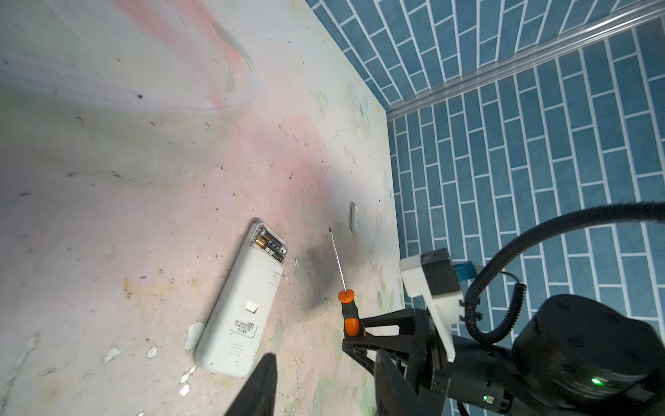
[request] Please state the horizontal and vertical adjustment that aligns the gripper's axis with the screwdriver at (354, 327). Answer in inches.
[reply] 1 in to the right, 5 in down
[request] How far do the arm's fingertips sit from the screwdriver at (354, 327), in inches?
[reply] approx 7 in
